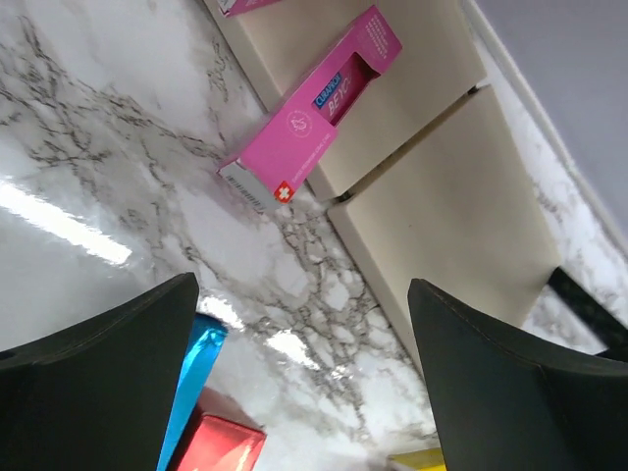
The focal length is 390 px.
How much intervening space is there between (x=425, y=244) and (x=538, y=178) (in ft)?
0.89

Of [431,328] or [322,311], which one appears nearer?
[431,328]

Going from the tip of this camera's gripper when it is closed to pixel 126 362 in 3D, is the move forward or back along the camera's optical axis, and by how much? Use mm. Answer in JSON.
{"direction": "back", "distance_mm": 51}

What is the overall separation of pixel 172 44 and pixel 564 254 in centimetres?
53.7

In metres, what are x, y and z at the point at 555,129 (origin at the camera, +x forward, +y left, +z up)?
(0.539, -0.339, 0.158)

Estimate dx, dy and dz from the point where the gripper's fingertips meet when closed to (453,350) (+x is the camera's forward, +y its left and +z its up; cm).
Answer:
(-4.9, -4.2, -1.0)

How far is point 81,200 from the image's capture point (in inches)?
8.24

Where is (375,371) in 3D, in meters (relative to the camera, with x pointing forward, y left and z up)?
(0.320, -0.049, -0.110)

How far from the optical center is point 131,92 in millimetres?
226

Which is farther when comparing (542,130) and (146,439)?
(542,130)

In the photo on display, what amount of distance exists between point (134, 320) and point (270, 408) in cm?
18.9

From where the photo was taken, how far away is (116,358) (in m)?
0.09

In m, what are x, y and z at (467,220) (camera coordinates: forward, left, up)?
(0.359, -0.141, 0.019)

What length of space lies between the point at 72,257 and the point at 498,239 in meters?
0.36

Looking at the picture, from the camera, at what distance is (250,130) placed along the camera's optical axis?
0.880 feet

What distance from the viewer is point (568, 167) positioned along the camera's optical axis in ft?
1.80

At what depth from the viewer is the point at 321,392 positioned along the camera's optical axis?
0.950 feet

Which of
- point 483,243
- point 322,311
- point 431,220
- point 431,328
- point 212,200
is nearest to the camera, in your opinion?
point 431,328

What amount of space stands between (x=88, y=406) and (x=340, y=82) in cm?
21.9

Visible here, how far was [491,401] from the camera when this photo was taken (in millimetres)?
78

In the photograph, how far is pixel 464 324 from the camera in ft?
0.31

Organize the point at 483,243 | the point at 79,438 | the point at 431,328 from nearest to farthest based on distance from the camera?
the point at 79,438
the point at 431,328
the point at 483,243

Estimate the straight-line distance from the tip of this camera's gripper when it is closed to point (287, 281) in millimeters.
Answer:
131

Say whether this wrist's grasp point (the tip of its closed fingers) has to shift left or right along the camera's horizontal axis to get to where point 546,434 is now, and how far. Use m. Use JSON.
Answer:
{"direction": "right", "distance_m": 0.043}

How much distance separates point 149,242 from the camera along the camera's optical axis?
228mm

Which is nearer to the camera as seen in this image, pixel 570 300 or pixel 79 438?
pixel 79 438

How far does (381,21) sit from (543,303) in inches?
15.80
